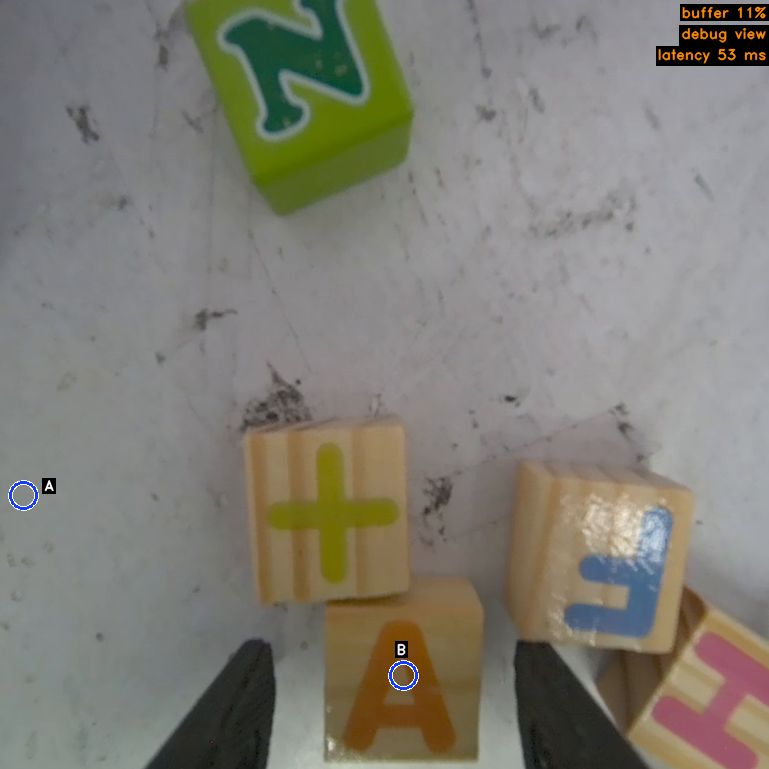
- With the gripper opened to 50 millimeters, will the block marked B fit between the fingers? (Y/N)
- Y
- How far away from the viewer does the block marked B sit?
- 89 millimeters
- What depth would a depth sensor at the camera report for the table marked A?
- 99 millimeters
